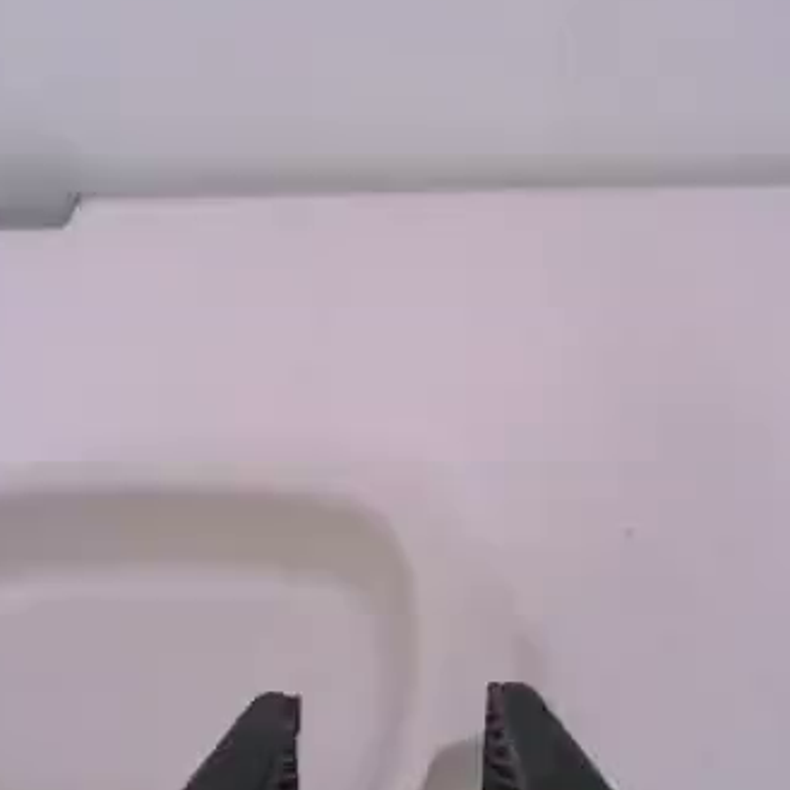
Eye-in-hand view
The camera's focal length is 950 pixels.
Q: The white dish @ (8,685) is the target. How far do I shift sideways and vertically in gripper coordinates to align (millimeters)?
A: left by 128 mm, then down by 149 mm
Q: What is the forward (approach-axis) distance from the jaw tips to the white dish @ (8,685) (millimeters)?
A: 166 mm
